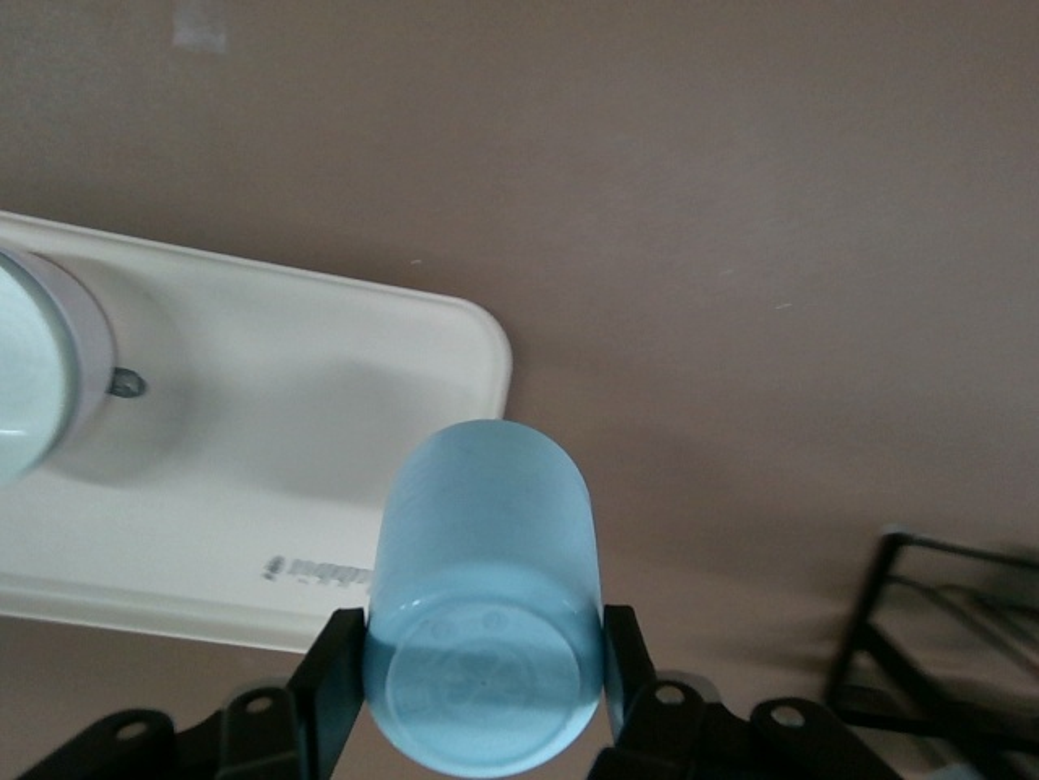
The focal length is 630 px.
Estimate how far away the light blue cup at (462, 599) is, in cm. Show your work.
Physical size ≈ 5.3 cm
Endpoints: (370, 599), (599, 599)
Size in the image = 599 - 370 = 229 px
Distance = focal length · physical size / size in the image = 630 · 5.3 / 229 = 14.6 cm
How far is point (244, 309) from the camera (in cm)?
32.4
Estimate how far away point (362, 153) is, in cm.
31.0
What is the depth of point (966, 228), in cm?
33.8
